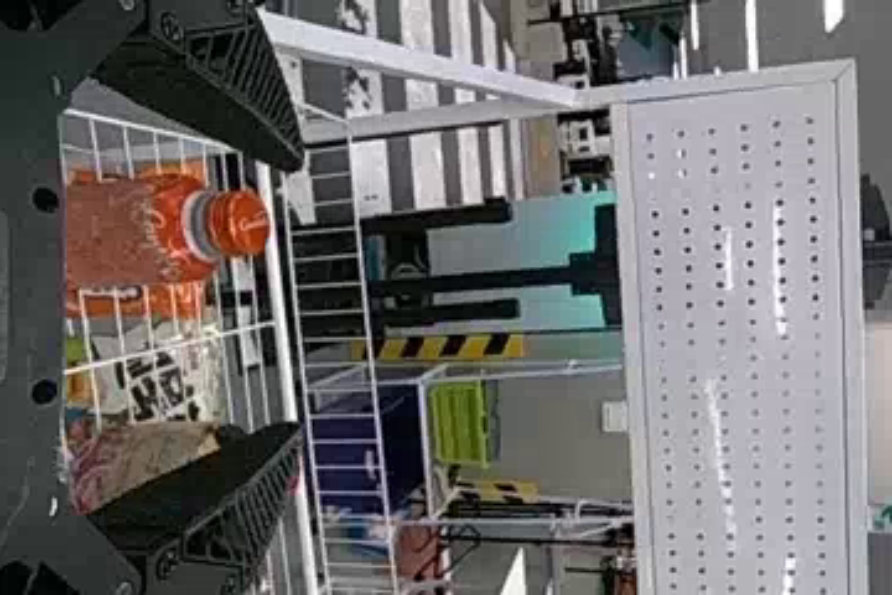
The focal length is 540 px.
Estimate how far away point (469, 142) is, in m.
3.719
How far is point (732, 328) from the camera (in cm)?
45.5
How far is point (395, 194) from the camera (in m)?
2.538
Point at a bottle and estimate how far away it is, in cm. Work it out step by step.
Position in the image: (157, 229)
Edges: (163, 174), (170, 281)
Span in the image = √((170 - 163)² + (281 - 174)²) = 107 px
Actual span ≈ 6.1 cm
Depth = focal length · actual span / span in the image = 540 · 6.1 / 107 = 30.8 cm
